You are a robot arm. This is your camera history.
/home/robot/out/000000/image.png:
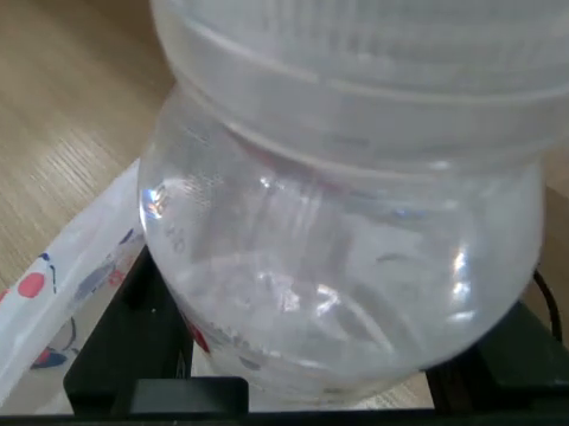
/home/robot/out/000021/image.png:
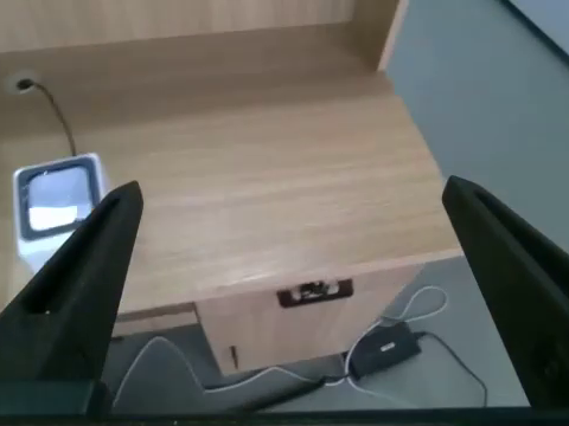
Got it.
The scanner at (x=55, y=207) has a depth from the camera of 39 cm.
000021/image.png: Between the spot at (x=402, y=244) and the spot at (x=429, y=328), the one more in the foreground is the spot at (x=402, y=244).
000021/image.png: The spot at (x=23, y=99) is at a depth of 55 cm.
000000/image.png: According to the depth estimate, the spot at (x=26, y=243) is 28 cm from the camera.
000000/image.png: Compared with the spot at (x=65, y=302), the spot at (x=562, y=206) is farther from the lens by 24 cm.
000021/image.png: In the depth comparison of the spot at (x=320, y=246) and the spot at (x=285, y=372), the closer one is the spot at (x=320, y=246).
